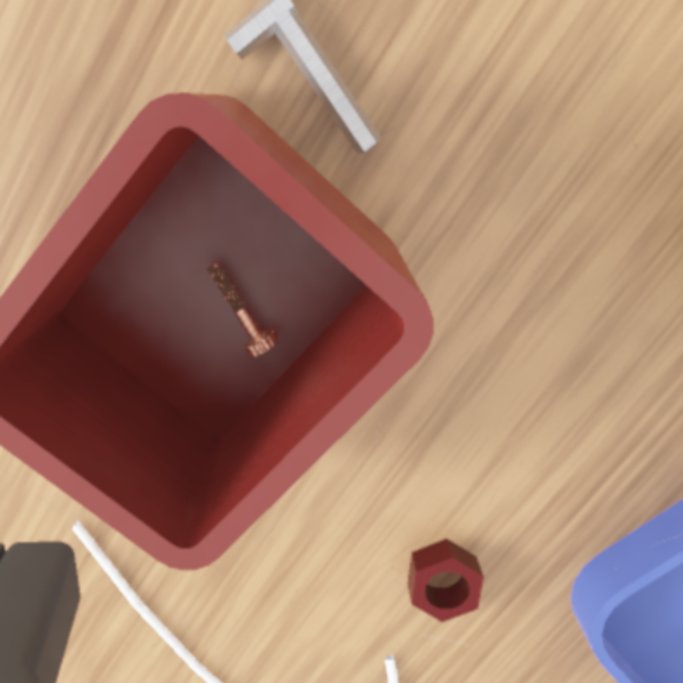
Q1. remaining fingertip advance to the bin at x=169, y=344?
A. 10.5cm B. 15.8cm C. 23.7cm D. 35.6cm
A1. B.

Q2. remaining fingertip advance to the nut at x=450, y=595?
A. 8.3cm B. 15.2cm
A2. B.

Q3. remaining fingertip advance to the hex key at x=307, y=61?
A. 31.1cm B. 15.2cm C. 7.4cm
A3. B.

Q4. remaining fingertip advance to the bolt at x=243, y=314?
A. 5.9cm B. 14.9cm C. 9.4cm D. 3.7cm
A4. B.

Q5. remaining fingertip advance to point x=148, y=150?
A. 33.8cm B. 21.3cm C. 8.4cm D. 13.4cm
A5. C.

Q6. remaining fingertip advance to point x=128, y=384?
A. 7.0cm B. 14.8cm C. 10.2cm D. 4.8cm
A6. B.

